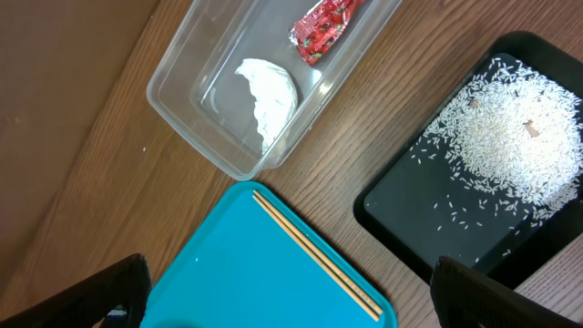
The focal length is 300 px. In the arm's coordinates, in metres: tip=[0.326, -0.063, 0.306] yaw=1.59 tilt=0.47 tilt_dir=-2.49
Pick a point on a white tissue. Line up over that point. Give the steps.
White tissue: at (271, 87)
Going straight down, the gripper lands at: (358, 176)
Gap right in the image: about -0.111 m
Gap up in the image: about 0.119 m
Image right, in the arm's axes = (cos(yaw), sin(yaw)) = (cos(1.59), sin(1.59)) = (-0.019, 1.000)
Image up, in the arm's axes = (-sin(yaw), cos(yaw)) = (-1.000, -0.019)
Move = gap right * image right + gap up * image up = -0.111 * (-0.019, 1.000) + 0.119 * (-1.000, -0.019) = (-0.117, -0.113) m
Target = tip + move = (0.326, -0.063) + (-0.117, -0.113) = (0.209, -0.176) m
Length of the move = sqrt((-0.117)^2 + (-0.113)^2) = 0.163 m
Lined up already (within 0.02 m)? 0.163 >= 0.02, so no
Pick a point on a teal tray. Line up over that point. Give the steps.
Teal tray: at (241, 281)
Going straight down, the gripper lands at: (358, 176)
Gap right in the image: about -0.174 m
Gap up in the image: about -0.168 m
Image right, in the arm's axes = (cos(yaw), sin(yaw)) = (cos(1.59), sin(1.59)) = (-0.019, 1.000)
Image up, in the arm's axes = (-sin(yaw), cos(yaw)) = (-1.000, -0.019)
Move = gap right * image right + gap up * image up = -0.174 * (-0.019, 1.000) + (-0.168) * (-1.000, -0.019) = (0.171, -0.171) m
Target = tip + move = (0.326, -0.063) + (0.171, -0.171) = (0.497, -0.234) m
Length of the move = sqrt(0.171^2 + (-0.171)^2) = 0.242 m
Lined up already (within 0.02 m)? 0.242 >= 0.02, so no
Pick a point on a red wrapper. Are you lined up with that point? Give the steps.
Red wrapper: at (319, 28)
Going straight down, the gripper lands at: (358, 176)
Gap right in the image: about -0.050 m
Gap up in the image: about 0.192 m
Image right, in the arm's axes = (cos(yaw), sin(yaw)) = (cos(1.59), sin(1.59)) = (-0.019, 1.000)
Image up, in the arm's axes = (-sin(yaw), cos(yaw)) = (-1.000, -0.019)
Move = gap right * image right + gap up * image up = -0.050 * (-0.019, 1.000) + 0.192 * (-1.000, -0.019) = (-0.191, -0.054) m
Target = tip + move = (0.326, -0.063) + (-0.191, -0.054) = (0.135, -0.117) m
Length of the move = sqrt((-0.191)^2 + (-0.054)^2) = 0.198 m
Lined up (within 0.02 m)? 0.198 >= 0.02, so no
